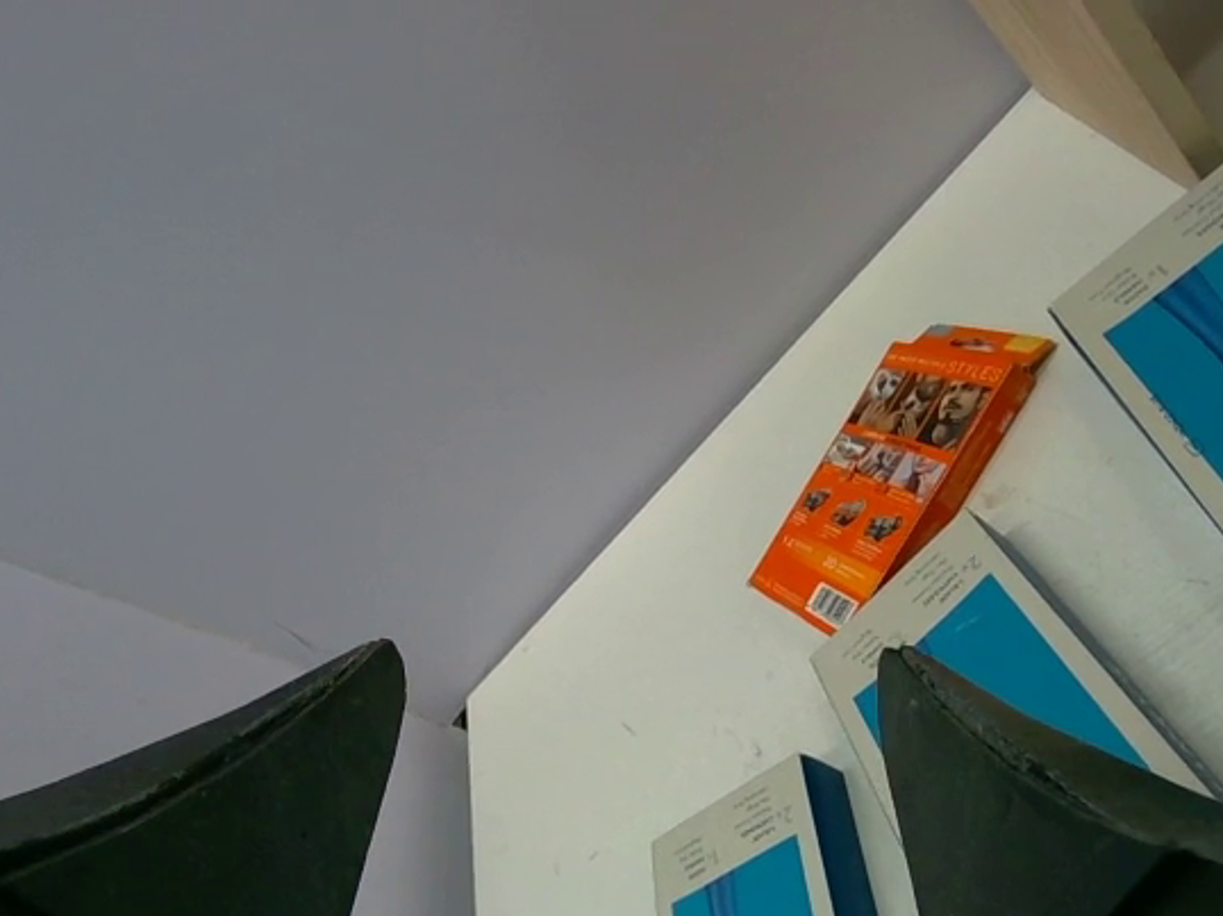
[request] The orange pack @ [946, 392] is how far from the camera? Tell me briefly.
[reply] Its depth is about 19.3 inches.
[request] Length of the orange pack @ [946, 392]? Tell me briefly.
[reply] I'd put the orange pack @ [946, 392] at 7.7 inches.
